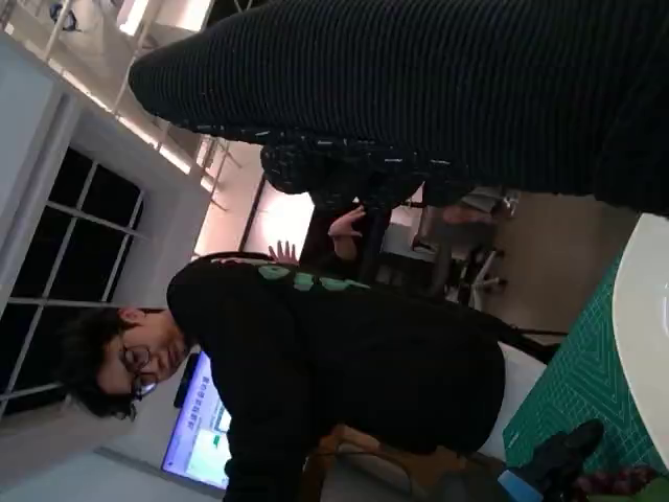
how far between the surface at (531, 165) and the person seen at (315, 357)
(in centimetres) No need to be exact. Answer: 59
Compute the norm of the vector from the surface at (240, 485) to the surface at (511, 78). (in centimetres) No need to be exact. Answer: 57
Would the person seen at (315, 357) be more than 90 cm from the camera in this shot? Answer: no
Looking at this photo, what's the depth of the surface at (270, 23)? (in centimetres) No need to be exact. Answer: 8
